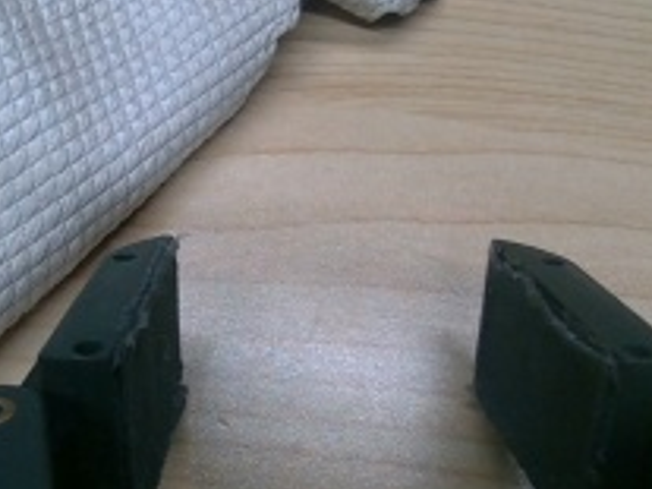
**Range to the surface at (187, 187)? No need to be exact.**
It's about 13cm away.

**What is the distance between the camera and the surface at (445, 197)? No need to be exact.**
About 13cm.

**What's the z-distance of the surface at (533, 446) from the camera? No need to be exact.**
8cm.

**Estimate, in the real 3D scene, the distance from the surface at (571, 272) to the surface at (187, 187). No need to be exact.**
About 7cm.

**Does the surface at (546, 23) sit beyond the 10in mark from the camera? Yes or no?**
No.

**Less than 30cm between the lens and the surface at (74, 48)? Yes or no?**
Yes.

